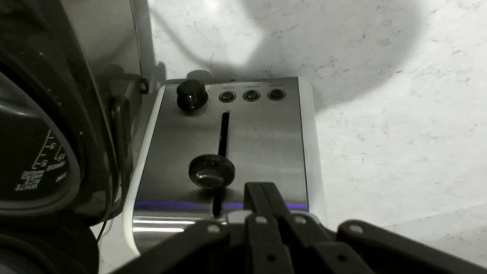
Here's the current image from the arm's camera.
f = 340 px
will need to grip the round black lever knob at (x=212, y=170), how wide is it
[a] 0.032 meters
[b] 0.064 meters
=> a
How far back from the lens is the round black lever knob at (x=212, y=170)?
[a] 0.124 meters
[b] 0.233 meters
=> b
